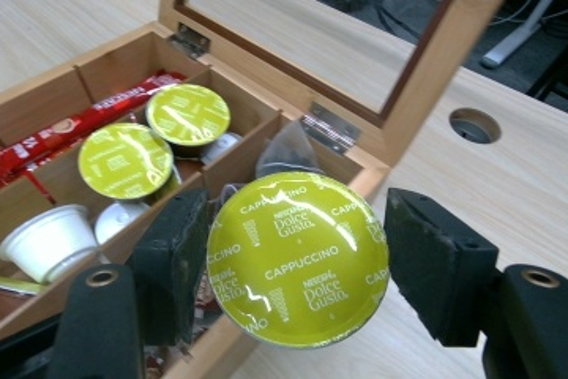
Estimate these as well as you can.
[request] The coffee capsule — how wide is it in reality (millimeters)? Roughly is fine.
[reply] 46 mm
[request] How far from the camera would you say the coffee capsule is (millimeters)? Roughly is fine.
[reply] 87 mm
